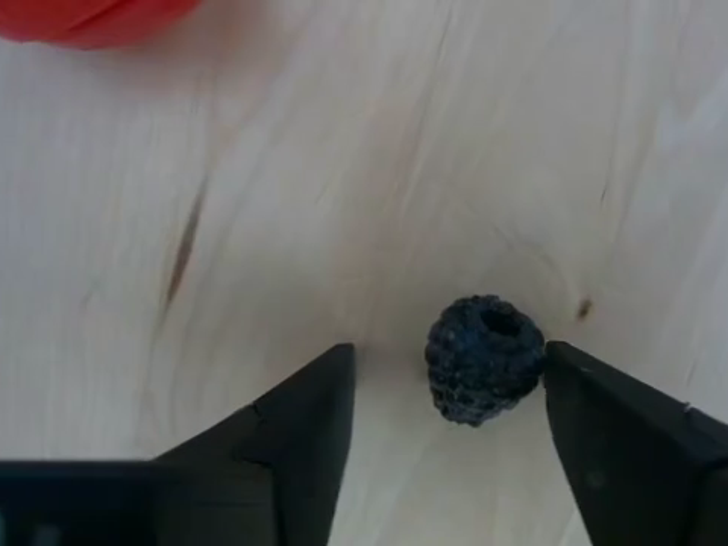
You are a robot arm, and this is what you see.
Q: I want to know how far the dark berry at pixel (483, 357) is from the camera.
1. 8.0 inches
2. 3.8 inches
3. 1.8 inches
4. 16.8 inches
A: 2
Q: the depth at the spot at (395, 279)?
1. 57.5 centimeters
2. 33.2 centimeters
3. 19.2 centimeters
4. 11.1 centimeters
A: 4
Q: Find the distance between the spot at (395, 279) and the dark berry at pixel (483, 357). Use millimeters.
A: 27 millimeters.
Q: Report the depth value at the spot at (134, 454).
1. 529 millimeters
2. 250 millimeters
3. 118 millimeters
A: 3
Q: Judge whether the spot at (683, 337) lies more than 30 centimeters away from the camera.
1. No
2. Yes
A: 1
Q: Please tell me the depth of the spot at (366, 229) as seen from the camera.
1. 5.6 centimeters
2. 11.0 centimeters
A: 2
